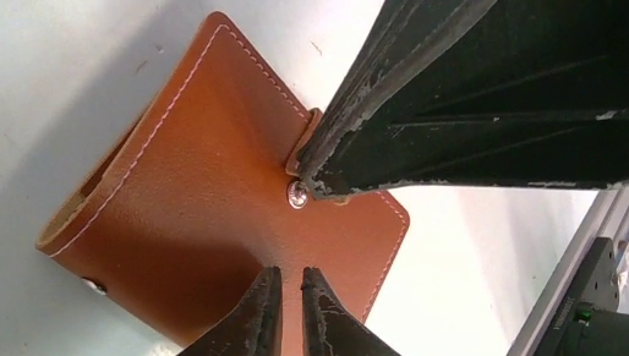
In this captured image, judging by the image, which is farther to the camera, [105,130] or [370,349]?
[105,130]

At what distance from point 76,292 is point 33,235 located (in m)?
0.018

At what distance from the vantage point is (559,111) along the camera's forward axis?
0.109 metres

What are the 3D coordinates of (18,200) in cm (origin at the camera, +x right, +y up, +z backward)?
(-6.8, -0.5, -11.8)

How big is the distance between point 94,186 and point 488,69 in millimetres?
95

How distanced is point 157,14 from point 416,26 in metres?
0.077

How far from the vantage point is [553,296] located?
354 mm

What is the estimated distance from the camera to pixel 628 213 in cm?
47.8

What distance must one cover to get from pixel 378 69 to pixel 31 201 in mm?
85

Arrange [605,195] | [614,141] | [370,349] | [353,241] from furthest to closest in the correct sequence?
[605,195] → [353,241] → [614,141] → [370,349]

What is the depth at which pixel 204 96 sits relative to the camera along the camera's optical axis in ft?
0.456

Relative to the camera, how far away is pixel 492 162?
13.1cm

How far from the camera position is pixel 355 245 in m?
0.174

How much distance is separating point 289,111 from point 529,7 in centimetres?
7.5

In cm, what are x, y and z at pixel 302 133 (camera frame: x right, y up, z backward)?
(-0.4, 1.3, -16.0)

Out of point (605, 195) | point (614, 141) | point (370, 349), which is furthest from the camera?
point (605, 195)

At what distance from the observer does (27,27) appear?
121 mm

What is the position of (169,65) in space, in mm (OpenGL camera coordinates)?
(-41, 31, -148)

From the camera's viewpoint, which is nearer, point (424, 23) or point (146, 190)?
point (424, 23)

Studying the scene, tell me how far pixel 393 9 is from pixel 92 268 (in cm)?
9.1

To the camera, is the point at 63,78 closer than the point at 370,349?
No

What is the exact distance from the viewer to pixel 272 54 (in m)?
0.176

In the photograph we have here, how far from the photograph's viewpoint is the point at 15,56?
0.118 meters
